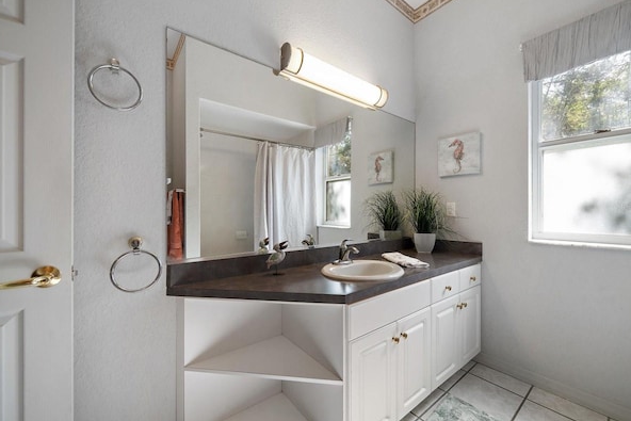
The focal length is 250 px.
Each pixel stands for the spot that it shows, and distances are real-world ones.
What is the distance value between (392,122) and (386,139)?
0.17 metres

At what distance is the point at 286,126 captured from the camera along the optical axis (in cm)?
145

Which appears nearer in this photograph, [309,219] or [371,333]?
[371,333]

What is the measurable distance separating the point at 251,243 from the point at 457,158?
5.42 ft

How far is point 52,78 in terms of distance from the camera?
0.74 meters

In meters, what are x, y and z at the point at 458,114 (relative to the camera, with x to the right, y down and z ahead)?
(1.11, -0.74, 1.93)

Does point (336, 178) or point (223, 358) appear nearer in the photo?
point (223, 358)

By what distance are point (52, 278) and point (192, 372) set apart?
0.66 metres

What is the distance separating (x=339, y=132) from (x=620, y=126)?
5.02 ft

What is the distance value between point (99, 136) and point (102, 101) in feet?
0.42

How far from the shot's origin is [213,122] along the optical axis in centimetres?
120

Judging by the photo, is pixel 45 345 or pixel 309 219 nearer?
pixel 45 345

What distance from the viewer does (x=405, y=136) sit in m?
2.13

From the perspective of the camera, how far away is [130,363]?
1.00 meters

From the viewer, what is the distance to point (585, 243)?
4.80ft

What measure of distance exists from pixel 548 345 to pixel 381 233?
1206 millimetres

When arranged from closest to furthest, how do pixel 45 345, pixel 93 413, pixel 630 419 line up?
pixel 45 345, pixel 93 413, pixel 630 419

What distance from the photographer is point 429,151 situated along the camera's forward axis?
212cm

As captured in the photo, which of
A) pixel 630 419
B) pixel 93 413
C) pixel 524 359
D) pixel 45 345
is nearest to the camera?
pixel 45 345

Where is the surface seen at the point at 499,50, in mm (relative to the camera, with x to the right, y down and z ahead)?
(1284, -1118, 1735)

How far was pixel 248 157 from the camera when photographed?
51.5 inches

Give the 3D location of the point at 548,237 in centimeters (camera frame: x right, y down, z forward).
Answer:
(150, 17, 162)

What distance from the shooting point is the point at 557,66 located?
146cm
